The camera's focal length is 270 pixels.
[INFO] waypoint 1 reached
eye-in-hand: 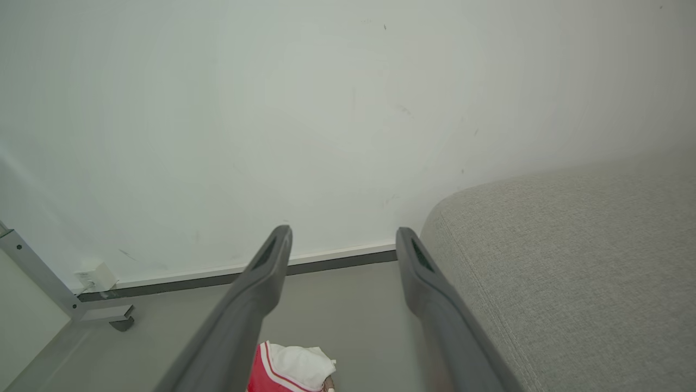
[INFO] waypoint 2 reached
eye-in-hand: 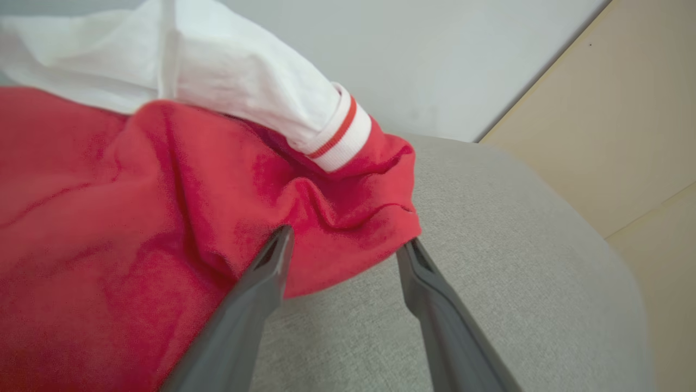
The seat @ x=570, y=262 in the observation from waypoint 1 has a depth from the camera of 250 millimetres.
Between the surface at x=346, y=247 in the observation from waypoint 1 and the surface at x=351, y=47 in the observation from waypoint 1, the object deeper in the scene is the surface at x=346, y=247 in the observation from waypoint 1.
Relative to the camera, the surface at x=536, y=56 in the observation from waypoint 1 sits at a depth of 529 millimetres.
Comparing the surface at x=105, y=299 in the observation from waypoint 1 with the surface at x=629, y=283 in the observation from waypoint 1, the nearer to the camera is the surface at x=629, y=283 in the observation from waypoint 1.
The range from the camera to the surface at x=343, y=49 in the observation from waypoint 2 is 457 millimetres.
